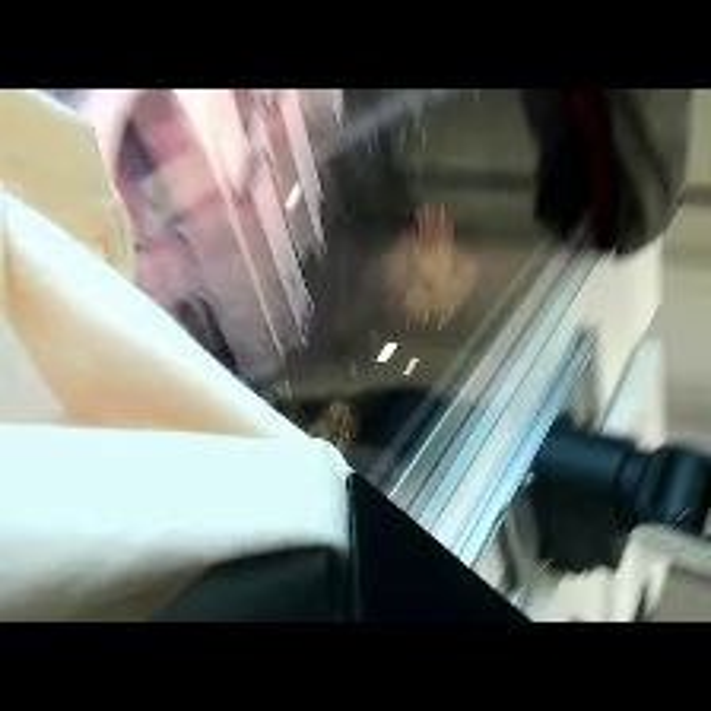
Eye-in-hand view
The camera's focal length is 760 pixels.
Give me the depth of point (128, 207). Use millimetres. 277
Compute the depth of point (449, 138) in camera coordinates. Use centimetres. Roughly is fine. 48
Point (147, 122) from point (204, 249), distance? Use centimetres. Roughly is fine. 6
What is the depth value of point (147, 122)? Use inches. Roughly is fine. 11
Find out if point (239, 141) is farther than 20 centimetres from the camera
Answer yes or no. Yes.
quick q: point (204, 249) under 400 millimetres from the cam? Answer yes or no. Yes.
